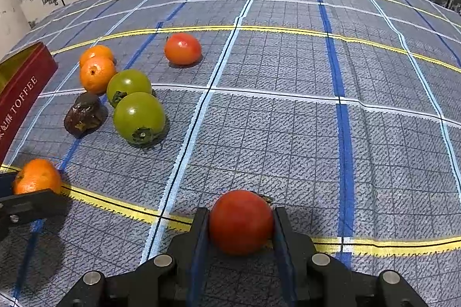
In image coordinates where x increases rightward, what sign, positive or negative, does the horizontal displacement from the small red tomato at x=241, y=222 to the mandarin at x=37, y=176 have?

Negative.

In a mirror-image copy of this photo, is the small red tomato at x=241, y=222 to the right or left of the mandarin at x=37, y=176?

Left.

